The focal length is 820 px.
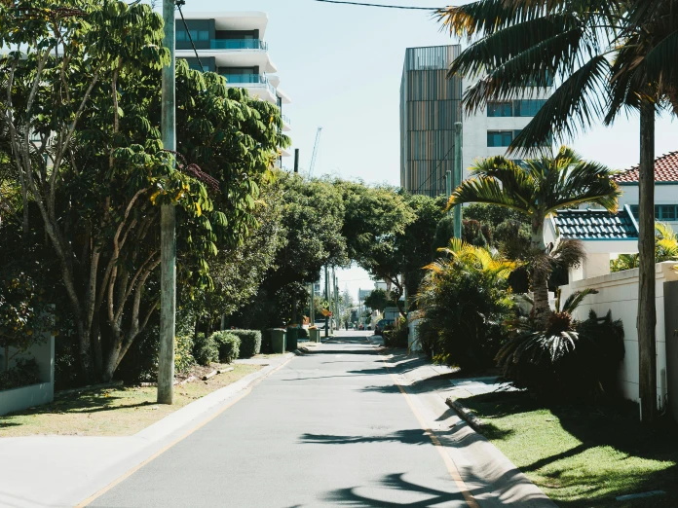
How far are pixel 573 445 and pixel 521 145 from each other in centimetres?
416

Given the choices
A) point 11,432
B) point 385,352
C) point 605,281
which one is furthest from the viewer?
point 385,352

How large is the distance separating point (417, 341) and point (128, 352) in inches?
318

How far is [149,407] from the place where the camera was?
1614 centimetres

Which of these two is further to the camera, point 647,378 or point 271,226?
point 271,226

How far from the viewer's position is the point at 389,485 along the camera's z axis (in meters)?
9.18

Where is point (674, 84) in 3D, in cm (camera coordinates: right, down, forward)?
(367, -186, 900)

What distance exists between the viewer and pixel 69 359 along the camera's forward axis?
19030mm

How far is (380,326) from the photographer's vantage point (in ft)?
262

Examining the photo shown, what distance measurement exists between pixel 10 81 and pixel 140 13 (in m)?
2.97

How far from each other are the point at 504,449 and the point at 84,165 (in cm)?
1197

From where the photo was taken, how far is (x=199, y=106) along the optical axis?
1873cm

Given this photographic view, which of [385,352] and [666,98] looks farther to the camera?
[385,352]

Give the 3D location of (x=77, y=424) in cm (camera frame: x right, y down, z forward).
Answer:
(-428, 280, 1353)

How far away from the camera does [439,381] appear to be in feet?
75.0

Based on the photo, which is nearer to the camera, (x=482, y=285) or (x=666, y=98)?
(x=666, y=98)

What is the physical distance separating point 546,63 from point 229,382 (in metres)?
14.0

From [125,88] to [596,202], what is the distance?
10.5 meters

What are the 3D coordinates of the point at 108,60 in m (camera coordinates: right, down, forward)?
(-4.32, -3.63, 15.48)

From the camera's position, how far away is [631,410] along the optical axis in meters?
13.3

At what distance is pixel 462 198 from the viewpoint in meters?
17.6

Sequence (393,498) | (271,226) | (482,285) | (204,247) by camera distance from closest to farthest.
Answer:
(393,498)
(204,247)
(482,285)
(271,226)

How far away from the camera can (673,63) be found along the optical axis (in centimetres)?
851
